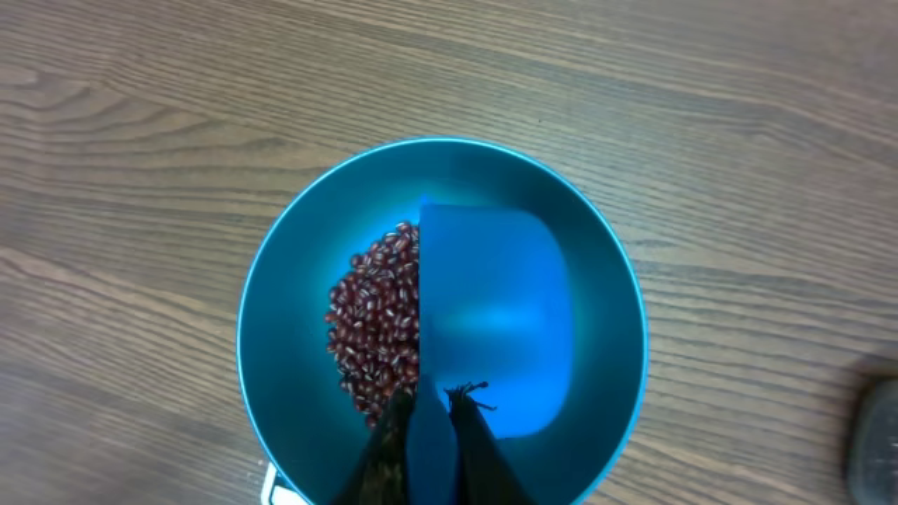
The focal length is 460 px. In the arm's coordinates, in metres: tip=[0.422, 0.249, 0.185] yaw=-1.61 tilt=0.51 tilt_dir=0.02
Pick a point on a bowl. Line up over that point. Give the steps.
Bowl: at (463, 170)
Going straight down, the gripper lands at: (456, 329)
Error right in the image: about 0.004 m
Error up in the image: about 0.081 m
Image right, in the arm's axes = (cos(yaw), sin(yaw)) = (cos(-1.61), sin(-1.61)) = (-0.039, -0.999)
Image up, in the arm's axes = (-sin(yaw), cos(yaw)) = (0.999, -0.039)
Move = error right * image right + error up * image up = 0.004 * (-0.039, -0.999) + 0.081 * (0.999, -0.039) = (0.081, -0.007) m
Goal = tip + move = (0.422, 0.249) + (0.081, -0.007) = (0.503, 0.242) m
Distance to move = sqrt(0.081^2 + (-0.007)^2) = 0.081 m
Lined up before moving (within 0.02 m)? 0.081 >= 0.02, so no
